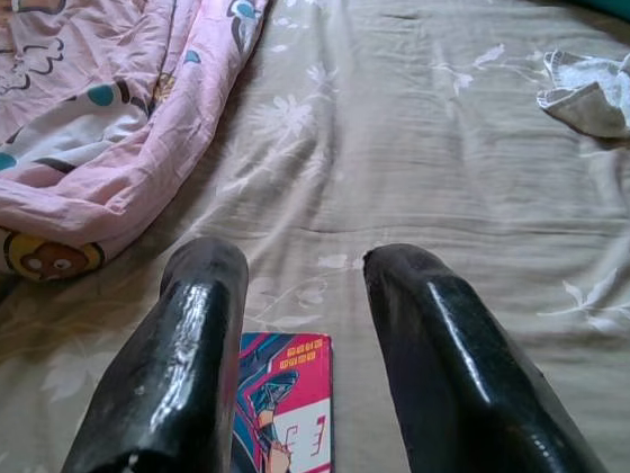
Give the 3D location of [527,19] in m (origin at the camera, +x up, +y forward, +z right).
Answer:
(0.338, 0.708, 0.330)

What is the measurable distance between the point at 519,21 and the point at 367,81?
29.4 centimetres

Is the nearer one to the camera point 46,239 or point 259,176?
point 46,239

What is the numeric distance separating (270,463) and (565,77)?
0.596 metres

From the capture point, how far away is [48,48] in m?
0.607

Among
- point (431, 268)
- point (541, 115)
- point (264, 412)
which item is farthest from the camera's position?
point (541, 115)

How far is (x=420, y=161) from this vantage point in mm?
518

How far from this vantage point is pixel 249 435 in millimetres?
318

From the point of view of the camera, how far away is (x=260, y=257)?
424 mm

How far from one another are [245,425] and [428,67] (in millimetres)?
533

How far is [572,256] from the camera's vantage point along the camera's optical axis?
0.439 m

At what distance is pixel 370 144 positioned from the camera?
53.3 cm

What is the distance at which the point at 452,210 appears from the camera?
0.474 meters

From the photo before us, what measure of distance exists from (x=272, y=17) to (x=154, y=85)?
10.77 inches

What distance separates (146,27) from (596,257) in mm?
624

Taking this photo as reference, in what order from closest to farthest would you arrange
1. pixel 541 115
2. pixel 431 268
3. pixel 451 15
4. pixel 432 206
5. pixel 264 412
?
pixel 431 268 → pixel 264 412 → pixel 432 206 → pixel 541 115 → pixel 451 15

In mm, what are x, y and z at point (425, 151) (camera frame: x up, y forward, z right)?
(99, 529, 128)

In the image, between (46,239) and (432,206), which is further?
(432,206)

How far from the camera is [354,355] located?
36.7cm

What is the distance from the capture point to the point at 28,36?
2.066 ft

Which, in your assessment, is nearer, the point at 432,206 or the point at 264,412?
the point at 264,412

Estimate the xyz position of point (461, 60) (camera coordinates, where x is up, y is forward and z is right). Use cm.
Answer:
(25.2, 64.7, 20.9)

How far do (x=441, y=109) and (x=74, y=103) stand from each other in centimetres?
44.4
